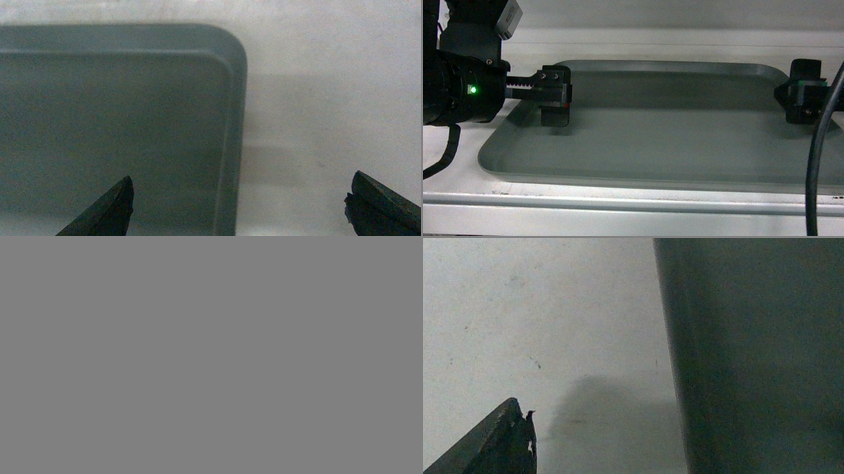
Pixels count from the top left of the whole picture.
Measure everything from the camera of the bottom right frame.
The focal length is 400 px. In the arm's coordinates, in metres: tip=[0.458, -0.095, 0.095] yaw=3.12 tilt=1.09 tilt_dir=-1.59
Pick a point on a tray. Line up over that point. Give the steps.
Tray: pixel (817, 270)
Where the gripper would land: (680, 418)
Error right in the image ≈ 0.051 m
Error up in the image ≈ 0.050 m
Image right, in the arm's axes = (cos(yaw), sin(yaw)) = (cos(3.12), sin(3.12)) = (-1.000, 0.022)
Image up, in the arm's axes = (-sin(yaw), cos(yaw)) = (-0.022, -1.000)
Move = error right × image right + error up × image up = 0.051 × (-1.000, 0.022) + 0.050 × (-0.022, -1.000) = (-0.052, -0.049) m
New position = tip + move = (0.458, -0.095) + (-0.052, -0.049) = (0.406, -0.144) m
Distance to move = √((-0.052)² + (-0.049)²) = 0.071 m
Already lined up (within 0.02 m)? 0.071 ≥ 0.02, so no
